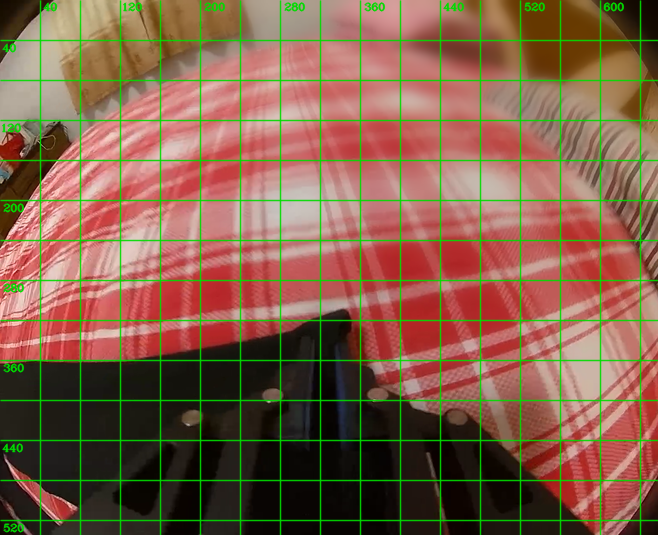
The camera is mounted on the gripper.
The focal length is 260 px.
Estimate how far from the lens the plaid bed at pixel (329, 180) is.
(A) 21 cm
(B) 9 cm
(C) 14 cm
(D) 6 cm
(A)
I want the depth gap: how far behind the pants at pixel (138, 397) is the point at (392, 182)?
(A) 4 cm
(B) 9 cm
(B)
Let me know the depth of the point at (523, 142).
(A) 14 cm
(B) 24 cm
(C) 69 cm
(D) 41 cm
(B)
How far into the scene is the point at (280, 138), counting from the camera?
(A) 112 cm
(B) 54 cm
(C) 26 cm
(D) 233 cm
(C)
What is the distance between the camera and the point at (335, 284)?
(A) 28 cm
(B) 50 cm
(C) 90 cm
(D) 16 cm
(D)
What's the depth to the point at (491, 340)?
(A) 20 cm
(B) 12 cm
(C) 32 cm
(B)
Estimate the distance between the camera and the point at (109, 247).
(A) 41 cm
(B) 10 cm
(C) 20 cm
(C)
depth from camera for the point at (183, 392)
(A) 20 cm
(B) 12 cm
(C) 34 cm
(B)
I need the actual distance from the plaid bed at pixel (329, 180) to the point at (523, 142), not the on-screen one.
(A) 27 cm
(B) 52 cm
(A)
